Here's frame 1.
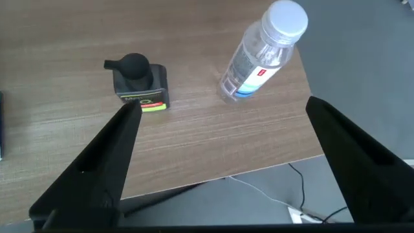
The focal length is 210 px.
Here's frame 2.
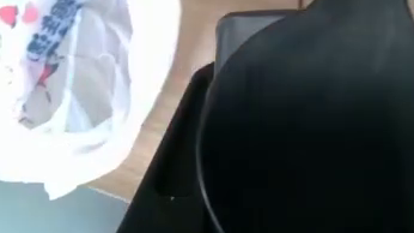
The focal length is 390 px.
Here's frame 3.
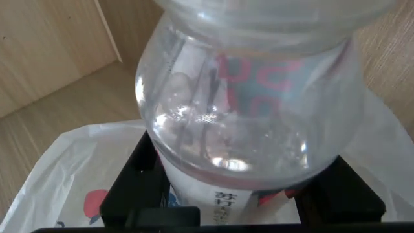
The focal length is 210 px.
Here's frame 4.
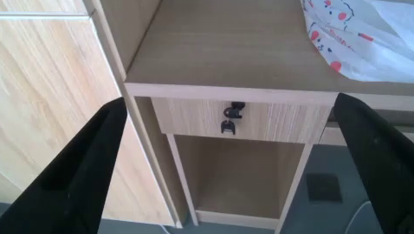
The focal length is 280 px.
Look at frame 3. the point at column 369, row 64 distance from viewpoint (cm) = 25.6
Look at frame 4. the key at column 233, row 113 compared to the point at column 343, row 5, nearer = point at column 343, row 5
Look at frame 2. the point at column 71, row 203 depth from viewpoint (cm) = 124.8
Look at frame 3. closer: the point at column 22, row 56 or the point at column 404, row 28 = point at column 404, row 28
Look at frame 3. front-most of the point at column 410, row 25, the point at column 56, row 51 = point at column 410, row 25
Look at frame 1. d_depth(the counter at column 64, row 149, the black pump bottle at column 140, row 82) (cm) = 9.5
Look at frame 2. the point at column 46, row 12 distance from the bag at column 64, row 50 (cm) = 5.6
